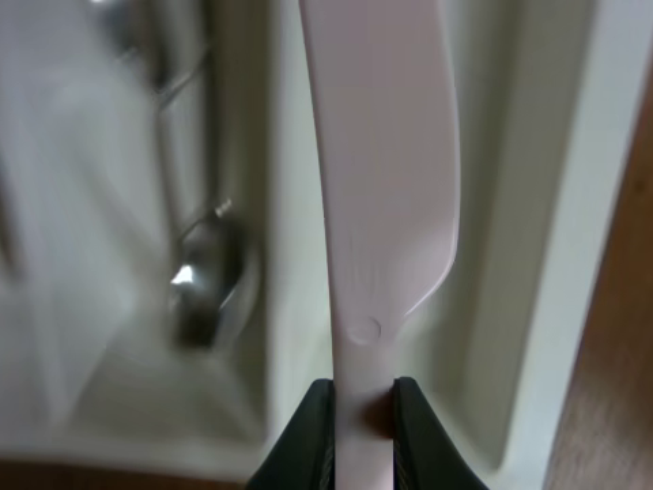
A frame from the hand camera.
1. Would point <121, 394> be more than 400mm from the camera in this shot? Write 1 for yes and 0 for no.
0
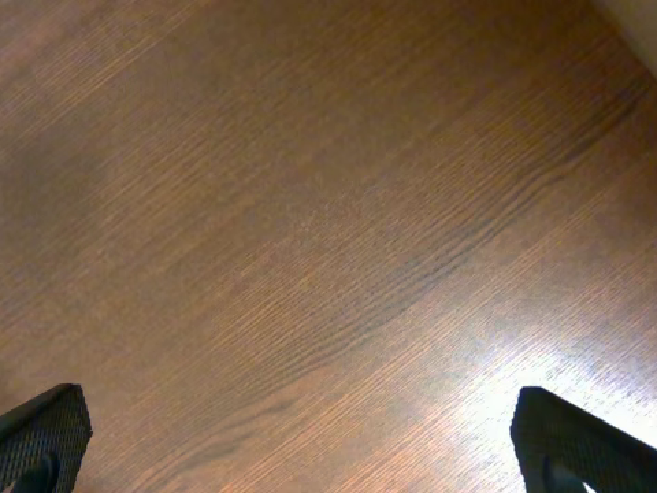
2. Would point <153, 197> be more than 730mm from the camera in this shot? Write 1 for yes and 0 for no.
0
